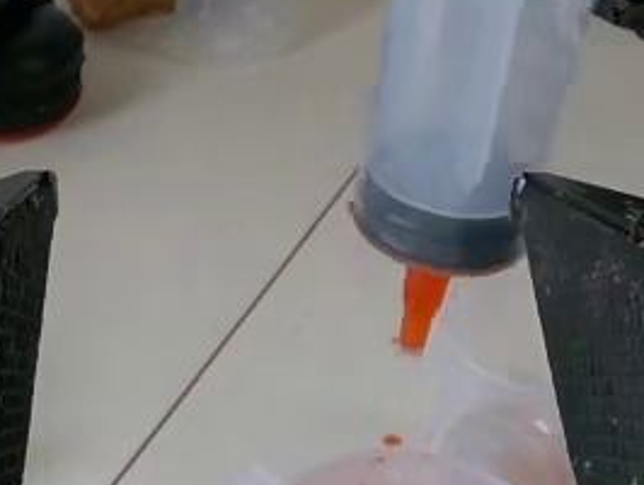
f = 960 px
- Let me know the depth of the point at (398, 163). Use a full sentence.
- From the lens, the point at (398, 163) is about 7.7 inches away.
- Does the point at (221, 326) lie farther from the camera than the point at (59, 127)? Answer yes or no.
- no
- Does the point at (589, 461) lie beyond 9 inches of the camera? Answer yes or no.
- no
- What's the z-distance of the point at (606, 204) from the camera? Use a full sentence.
- The distance between the lens and the point at (606, 204) is 3.5 inches.
- Please determine how far apart the point at (129, 37) and the point at (59, 127) are. Use a full sentence.
- A string stretched from the point at (129, 37) to the point at (59, 127) would measure 4.9 inches.
- How far does the point at (371, 428) lie from the point of view of this shot? Use a full sentence.
- The z-distance from the camera to the point at (371, 428) is 17.0 inches.
